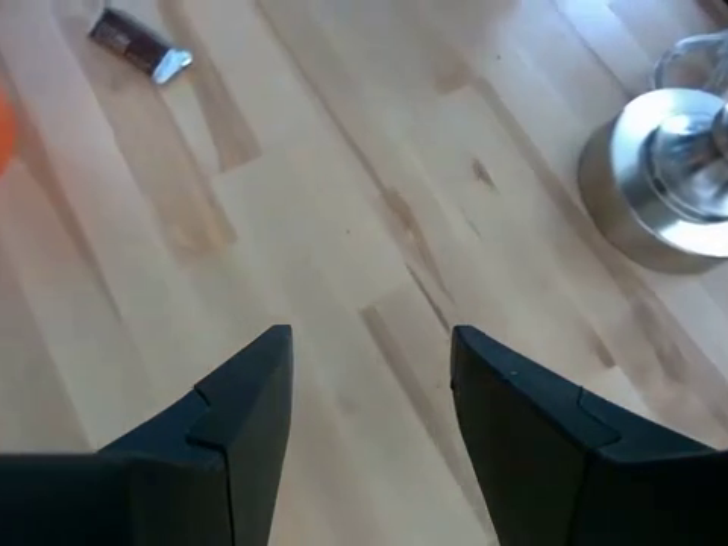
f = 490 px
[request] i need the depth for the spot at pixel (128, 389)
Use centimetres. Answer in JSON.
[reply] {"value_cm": 29}
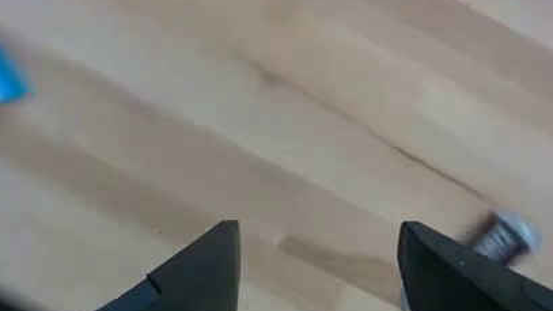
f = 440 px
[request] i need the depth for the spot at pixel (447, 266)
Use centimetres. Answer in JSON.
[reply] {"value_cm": 8}
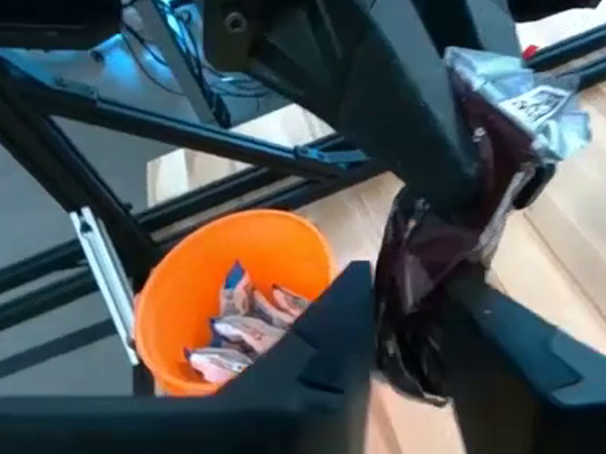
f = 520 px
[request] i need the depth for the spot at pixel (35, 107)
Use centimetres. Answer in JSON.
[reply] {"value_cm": 44}
